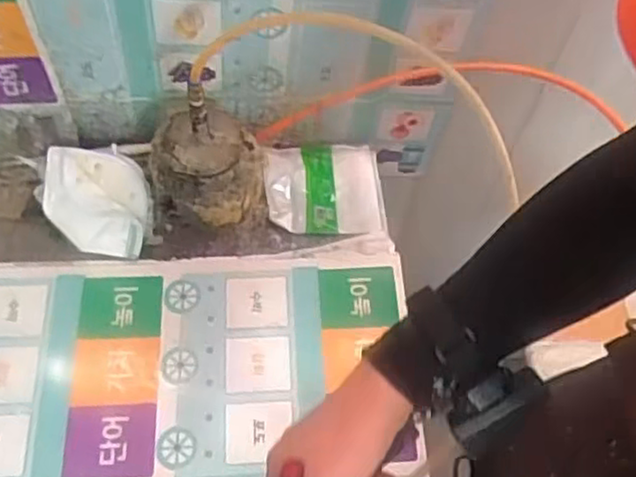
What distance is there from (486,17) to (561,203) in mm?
337

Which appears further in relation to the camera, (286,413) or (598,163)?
(286,413)

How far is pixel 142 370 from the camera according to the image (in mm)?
718

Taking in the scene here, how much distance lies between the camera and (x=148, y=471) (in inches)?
26.35

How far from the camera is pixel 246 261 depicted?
2.581 feet

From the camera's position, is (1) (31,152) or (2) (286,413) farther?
(1) (31,152)

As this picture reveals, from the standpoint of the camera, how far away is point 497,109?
32.30 inches

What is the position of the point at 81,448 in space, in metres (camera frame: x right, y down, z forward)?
(-0.233, 0.207, 0.679)

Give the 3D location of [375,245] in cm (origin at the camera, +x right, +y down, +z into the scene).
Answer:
(6.8, 0.8, 80.6)

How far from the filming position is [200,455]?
680mm

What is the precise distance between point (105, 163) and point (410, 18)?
1.246 ft

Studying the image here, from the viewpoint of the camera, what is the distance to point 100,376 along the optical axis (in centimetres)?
71.2

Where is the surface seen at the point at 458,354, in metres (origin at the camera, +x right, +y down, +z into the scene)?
(0.092, 0.075, 0.444)

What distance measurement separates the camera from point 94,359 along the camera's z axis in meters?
0.720

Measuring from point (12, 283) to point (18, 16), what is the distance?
0.282 meters

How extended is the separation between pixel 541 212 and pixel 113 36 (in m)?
0.478

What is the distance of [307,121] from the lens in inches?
32.75

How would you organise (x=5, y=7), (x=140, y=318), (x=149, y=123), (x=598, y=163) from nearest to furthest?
(x=598, y=163) → (x=5, y=7) → (x=140, y=318) → (x=149, y=123)

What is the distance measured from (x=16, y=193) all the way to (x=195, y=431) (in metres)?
0.369

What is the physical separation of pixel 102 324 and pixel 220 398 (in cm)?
15.4

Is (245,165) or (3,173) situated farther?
(3,173)

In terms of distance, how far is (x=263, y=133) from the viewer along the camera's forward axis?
0.866m

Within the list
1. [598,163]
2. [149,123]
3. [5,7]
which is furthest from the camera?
[149,123]
